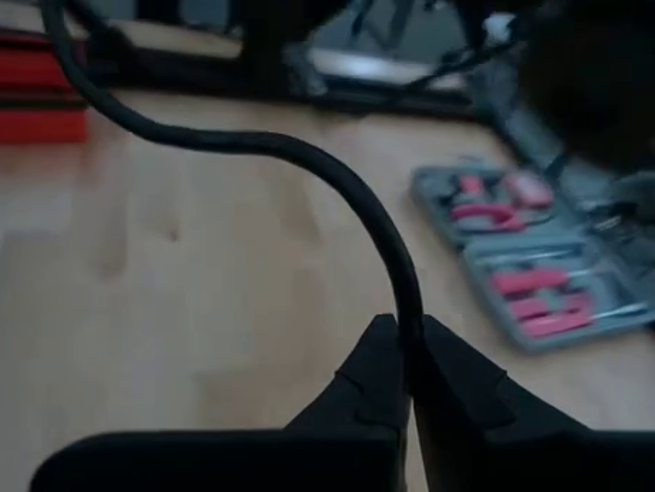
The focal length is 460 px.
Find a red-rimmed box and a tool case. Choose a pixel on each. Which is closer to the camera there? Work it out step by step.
Red-rimmed box: at (16, 114), depth: about 40.3 cm
Tool case: at (560, 295), depth: about 48.0 cm
Depths: 40.3 < 48.0
Closer to the camera: red-rimmed box
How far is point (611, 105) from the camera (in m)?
0.160
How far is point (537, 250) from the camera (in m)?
0.520
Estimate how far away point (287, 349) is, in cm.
36.0
